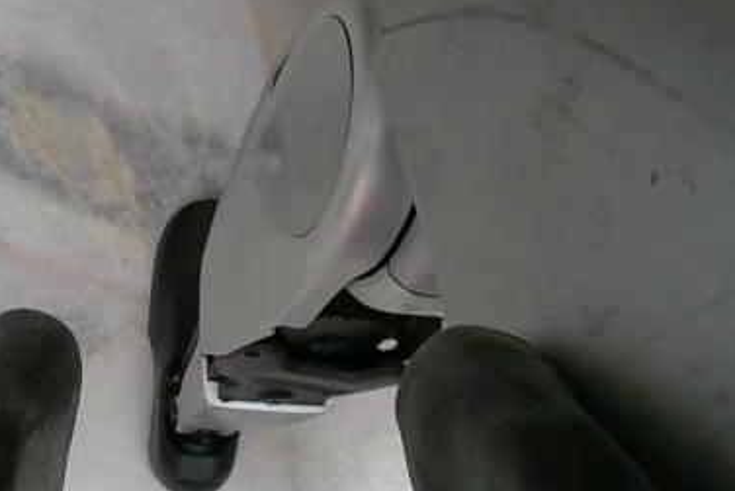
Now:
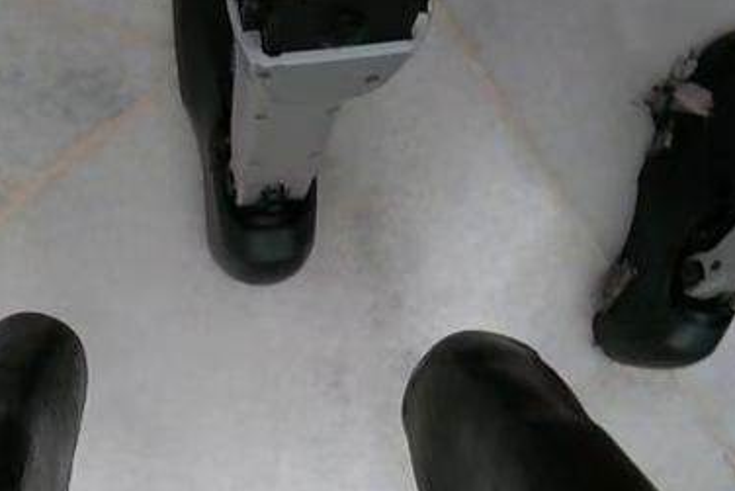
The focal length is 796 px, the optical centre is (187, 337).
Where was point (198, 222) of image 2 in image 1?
[152, 440]
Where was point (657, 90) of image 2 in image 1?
hidden
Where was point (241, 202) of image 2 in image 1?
[179, 430]
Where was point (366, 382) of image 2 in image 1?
out of view
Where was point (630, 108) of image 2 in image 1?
hidden
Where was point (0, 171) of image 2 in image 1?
out of view
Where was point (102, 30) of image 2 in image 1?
[86, 286]
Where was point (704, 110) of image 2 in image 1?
hidden
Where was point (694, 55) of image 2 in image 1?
hidden
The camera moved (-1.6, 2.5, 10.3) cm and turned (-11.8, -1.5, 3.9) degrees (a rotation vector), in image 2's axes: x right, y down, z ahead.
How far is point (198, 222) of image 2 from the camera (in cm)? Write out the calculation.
Match in image 1: (152, 440)
Lens distortion: small
Corrected for the turn = (152, 440) rotated by (11.8, 1.5, -3.9) degrees = (175, 277)
Shift in y = 277 - 222 = 55 px
Pixels from centre = 277 - 337 = -60 px
Depth = (focal length * move down - pixels from centre * move ahead) / shift = (796 * 2.5 - (-60) * 10.3) / 55 = (1990 - (-618)) / 55 = 2608 / 55 = 47.4 cm
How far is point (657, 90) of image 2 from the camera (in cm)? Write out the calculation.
Match in image 1: hidden, so can't triangulate
Estimated depth: about 46.6 cm
